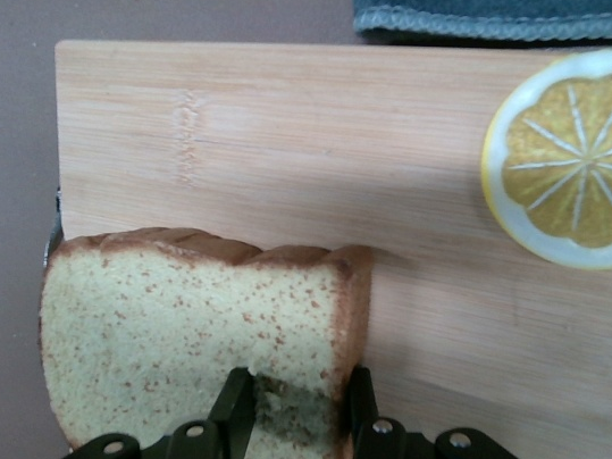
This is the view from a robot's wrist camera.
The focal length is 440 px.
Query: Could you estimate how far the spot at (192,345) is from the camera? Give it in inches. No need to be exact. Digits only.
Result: 6
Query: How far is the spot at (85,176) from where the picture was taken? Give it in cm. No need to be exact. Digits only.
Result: 19
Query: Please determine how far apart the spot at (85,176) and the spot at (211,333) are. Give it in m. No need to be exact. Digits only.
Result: 0.09
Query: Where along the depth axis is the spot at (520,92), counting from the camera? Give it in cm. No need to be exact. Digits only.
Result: 12
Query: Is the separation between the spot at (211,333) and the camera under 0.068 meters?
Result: Nope.
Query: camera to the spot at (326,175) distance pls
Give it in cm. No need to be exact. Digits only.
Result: 15
